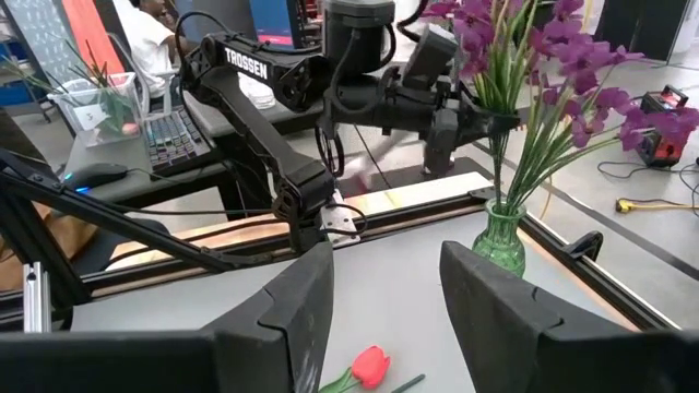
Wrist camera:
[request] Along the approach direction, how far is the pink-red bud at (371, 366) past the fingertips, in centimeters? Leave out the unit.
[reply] 20.4
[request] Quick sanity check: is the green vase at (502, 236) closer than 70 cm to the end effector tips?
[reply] Yes.
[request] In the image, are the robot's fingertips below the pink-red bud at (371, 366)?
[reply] No.
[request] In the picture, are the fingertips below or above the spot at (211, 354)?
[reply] Above.
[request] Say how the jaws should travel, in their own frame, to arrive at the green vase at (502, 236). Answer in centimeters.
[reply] right 18.0 / down 14.9 / forward 31.2
